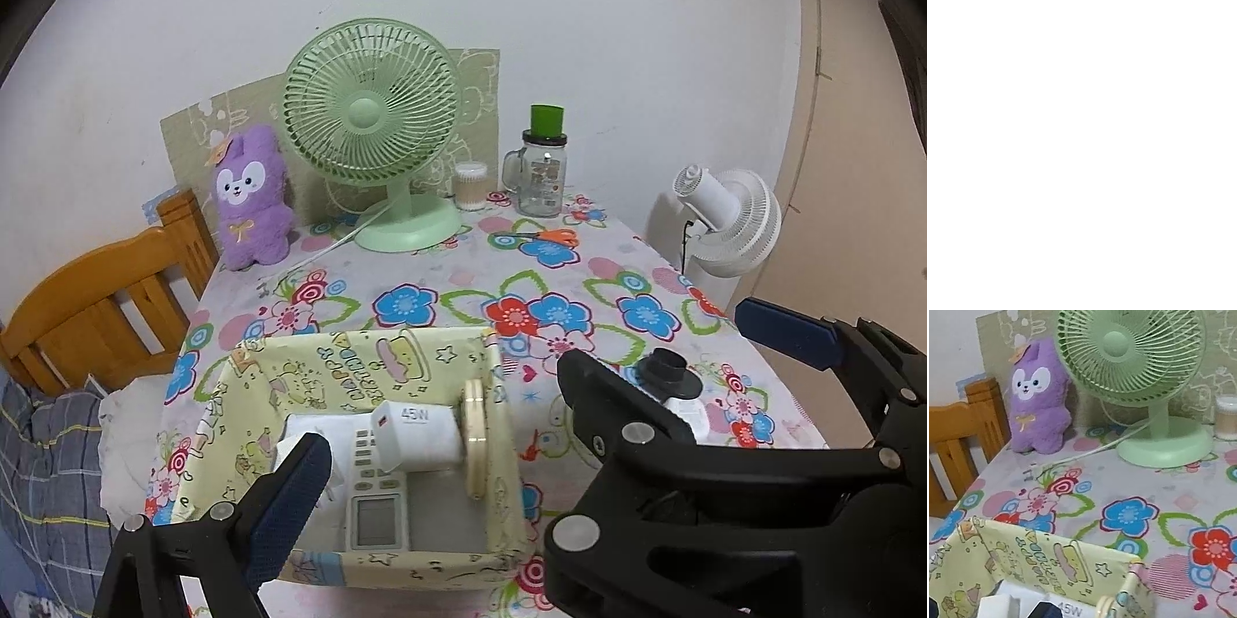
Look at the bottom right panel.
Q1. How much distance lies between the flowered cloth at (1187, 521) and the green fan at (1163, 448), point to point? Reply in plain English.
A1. The flowered cloth at (1187, 521) and the green fan at (1163, 448) are 6.5 in apart.

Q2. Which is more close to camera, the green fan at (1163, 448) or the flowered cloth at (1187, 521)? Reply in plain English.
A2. Looking at the green fan at (1163, 448) and the flowered cloth at (1187, 521), the camera sits closer to the flowered cloth.

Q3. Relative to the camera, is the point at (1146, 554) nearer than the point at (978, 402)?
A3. Yes.

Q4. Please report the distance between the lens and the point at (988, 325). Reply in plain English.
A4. From where the picture was taken, the point at (988, 325) is about 25.4 in away.

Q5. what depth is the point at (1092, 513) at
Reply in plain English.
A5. The point at (1092, 513) is at a depth of 17.4 in.

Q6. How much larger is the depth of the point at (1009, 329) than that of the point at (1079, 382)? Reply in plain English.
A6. How much farther the point at (1009, 329) is than the point at (1079, 382) from the camera: 6.2 in.

